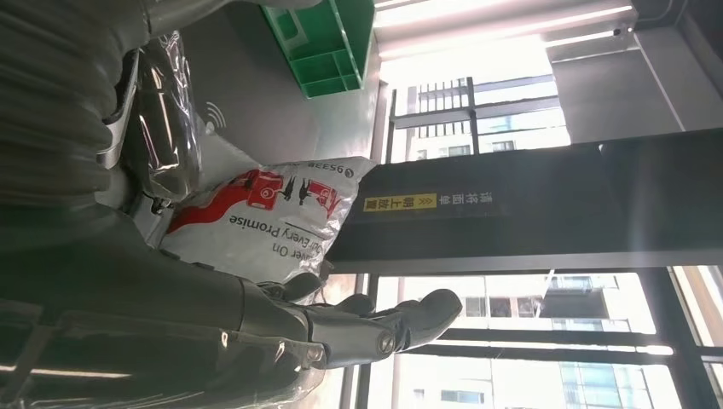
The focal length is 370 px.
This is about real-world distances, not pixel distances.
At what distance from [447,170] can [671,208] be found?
230 mm

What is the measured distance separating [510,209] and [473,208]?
0.129 feet

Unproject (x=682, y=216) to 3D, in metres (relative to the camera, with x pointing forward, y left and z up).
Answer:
(0.358, -0.317, -0.007)

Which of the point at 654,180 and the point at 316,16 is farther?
the point at 316,16

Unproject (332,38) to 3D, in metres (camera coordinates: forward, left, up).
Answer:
(0.587, 0.045, 0.274)

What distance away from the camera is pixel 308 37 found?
590 millimetres

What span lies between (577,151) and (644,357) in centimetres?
281.1

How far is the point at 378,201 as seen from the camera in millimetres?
465

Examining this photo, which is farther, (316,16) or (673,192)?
(316,16)

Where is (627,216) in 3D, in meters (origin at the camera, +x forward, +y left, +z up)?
(0.372, -0.273, -0.008)

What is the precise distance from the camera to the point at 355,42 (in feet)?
2.319

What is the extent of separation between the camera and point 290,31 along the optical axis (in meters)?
0.577

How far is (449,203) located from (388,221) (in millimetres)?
76

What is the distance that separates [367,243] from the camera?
439 millimetres

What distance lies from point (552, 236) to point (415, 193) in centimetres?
15.9

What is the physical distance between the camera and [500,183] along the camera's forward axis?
43.1 centimetres

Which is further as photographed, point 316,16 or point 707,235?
point 316,16

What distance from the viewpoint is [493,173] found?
0.443m

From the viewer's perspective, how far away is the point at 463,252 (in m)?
0.398

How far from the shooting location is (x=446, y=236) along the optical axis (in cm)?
41.4

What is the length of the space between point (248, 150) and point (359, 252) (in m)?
0.182
